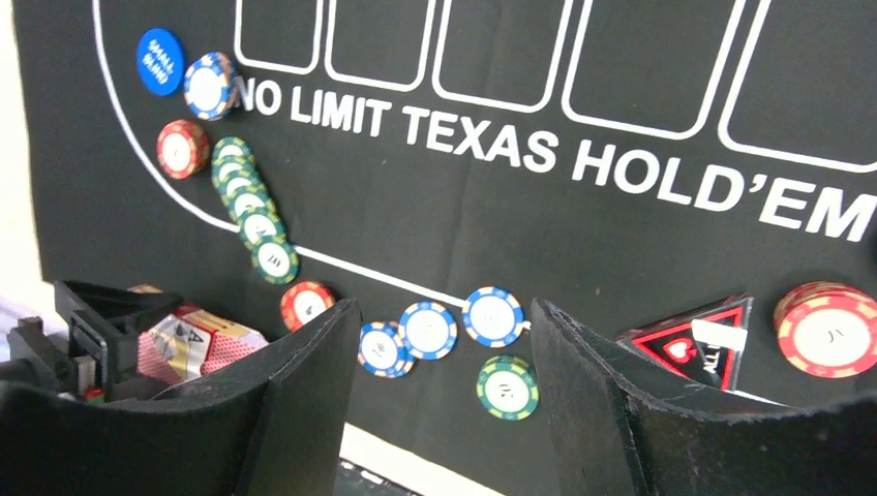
<question>Which of the image's two halves, left or right, should you print if you want the blue button at (159,49) out of the print?</question>
<answer>right</answer>
<question>From the camera's view, the red chip at (308,299) is not on which side of the blue button at (159,49): left or right?</question>
<answer>left</answer>
<question>Suppose the wrist-camera picture is spun 180 degrees. Of the blue button at (159,49) or the red chip at (308,299), which ends up closer to the image's bottom?</question>
<answer>the blue button</answer>
<question>Sorting by position in the frame with the highest in the image listed first, which of the red chip at (308,299) or the blue button at (159,49) comes first?</question>
<answer>the blue button</answer>
